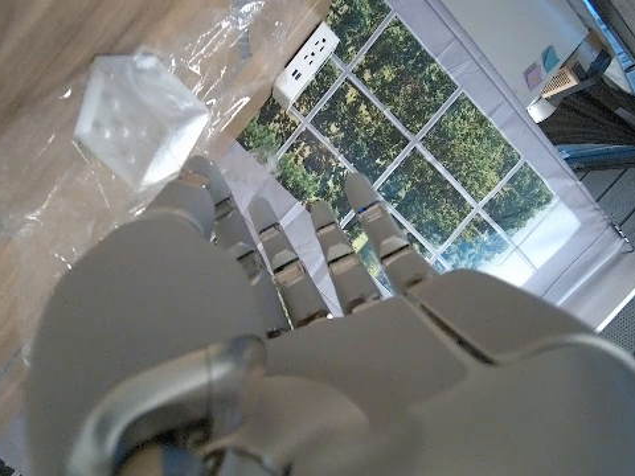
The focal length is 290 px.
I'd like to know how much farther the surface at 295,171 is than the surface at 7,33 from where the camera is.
Depth-wise, the surface at 295,171 exceeds the surface at 7,33 by 21.2 in.
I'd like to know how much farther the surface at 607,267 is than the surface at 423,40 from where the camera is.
Depth-wise, the surface at 607,267 exceeds the surface at 423,40 by 5.2 in.
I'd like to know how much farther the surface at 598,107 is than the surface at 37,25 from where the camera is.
Depth-wise, the surface at 598,107 exceeds the surface at 37,25 by 62.4 in.
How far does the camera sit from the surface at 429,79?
Looking through the camera, the surface at 429,79 is about 25.9 in away.
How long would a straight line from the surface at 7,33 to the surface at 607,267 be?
Measured in 3D, the distance from the surface at 7,33 to the surface at 607,267 is 40.9 in.
